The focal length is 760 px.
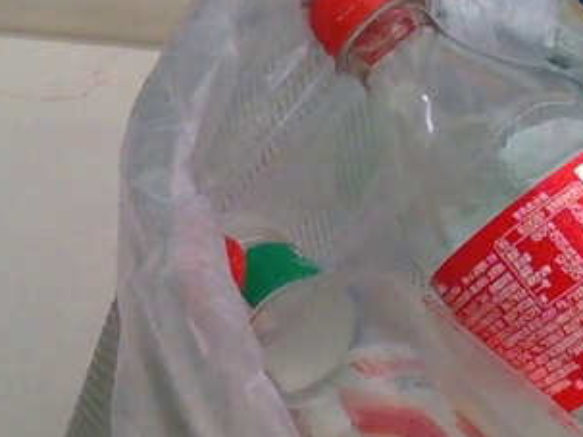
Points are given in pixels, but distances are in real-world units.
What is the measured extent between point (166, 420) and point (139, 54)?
570mm

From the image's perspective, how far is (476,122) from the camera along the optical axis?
21.6cm

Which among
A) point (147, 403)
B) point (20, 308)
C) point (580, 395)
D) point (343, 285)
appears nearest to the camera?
point (147, 403)

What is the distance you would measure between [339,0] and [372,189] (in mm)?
56

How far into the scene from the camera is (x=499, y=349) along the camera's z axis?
18.4 cm

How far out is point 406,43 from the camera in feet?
0.734

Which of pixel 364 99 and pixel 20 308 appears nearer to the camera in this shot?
pixel 364 99

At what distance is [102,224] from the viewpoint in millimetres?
503

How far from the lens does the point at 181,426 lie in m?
0.108

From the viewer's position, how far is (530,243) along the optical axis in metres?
0.178

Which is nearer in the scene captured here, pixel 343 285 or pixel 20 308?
pixel 343 285

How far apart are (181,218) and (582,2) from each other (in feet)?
2.706

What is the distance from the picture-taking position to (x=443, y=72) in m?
0.222

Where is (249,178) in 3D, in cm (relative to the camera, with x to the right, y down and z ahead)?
(-1.3, -1.2, 24.0)

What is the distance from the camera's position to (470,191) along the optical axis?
8.26 inches

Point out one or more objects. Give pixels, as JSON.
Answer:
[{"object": "crinkly clear bag", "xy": [212, 114]}]

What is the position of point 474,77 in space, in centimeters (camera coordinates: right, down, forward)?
(5.2, -4.0, 22.1)
